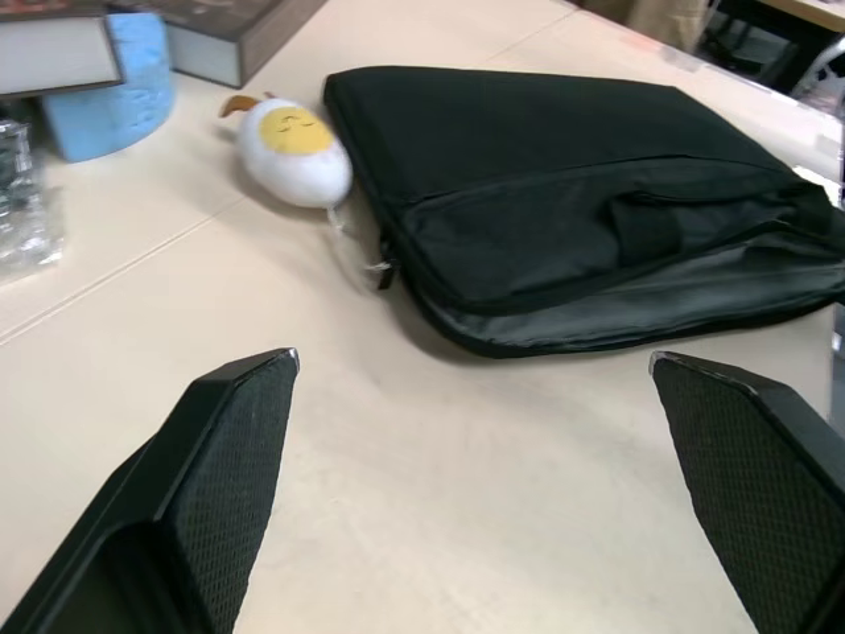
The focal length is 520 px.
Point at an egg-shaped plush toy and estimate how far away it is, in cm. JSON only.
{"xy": [292, 152], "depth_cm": 32.5}
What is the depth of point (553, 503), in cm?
22.4
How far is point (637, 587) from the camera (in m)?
0.20
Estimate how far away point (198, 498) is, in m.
0.06
